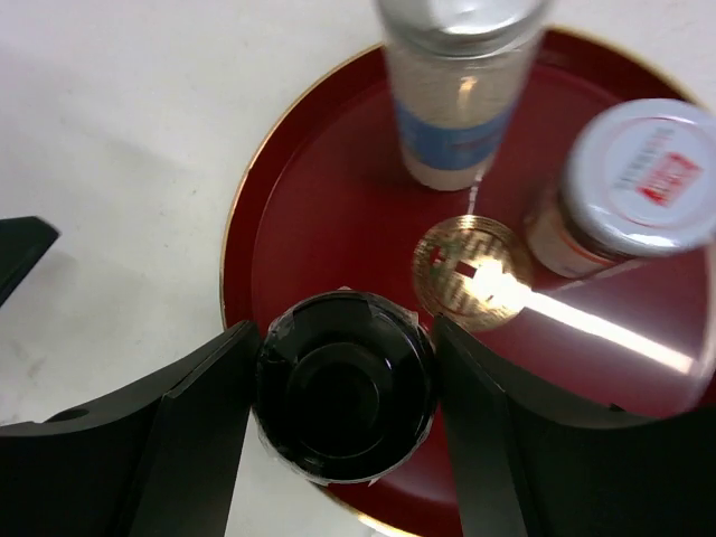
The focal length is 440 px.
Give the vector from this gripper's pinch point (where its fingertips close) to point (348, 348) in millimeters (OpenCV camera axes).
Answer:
(2, 2, -28)

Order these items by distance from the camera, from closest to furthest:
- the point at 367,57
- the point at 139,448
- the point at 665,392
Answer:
the point at 139,448 < the point at 665,392 < the point at 367,57

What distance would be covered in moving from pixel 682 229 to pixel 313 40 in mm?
257

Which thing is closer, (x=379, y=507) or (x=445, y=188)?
(x=379, y=507)

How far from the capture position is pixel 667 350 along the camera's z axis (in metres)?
0.244

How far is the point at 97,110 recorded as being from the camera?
32.9 cm

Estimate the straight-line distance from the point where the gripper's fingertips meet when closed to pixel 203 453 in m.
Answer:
0.063

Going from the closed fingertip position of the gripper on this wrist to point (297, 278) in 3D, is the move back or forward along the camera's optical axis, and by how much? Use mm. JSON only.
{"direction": "forward", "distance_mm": 134}

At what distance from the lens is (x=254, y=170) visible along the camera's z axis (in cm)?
27.6

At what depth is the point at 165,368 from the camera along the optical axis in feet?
0.332

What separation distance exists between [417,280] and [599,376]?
0.116m

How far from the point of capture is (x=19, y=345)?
313 millimetres

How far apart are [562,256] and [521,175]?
0.071m

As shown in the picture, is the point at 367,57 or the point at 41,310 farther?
the point at 41,310

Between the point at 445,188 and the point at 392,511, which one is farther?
the point at 445,188

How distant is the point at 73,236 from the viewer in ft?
1.043

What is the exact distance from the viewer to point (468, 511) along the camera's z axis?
0.103m

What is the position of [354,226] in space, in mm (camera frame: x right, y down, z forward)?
(-4, -29, 281)

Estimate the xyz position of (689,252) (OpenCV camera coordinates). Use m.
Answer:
(0.189, -0.012, 0.249)

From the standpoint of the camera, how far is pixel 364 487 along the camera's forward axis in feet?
0.825

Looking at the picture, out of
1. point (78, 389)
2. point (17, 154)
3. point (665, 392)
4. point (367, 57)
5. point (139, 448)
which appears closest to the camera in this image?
point (139, 448)

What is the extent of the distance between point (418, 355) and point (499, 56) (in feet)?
0.323

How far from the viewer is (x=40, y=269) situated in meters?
0.319

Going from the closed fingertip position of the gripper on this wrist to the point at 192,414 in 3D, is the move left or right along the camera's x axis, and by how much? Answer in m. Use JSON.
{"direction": "left", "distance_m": 0.030}

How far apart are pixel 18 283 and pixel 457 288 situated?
0.217m

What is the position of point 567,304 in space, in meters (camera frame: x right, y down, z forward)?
(0.121, 0.019, 0.256)

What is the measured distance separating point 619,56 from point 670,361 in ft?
0.575
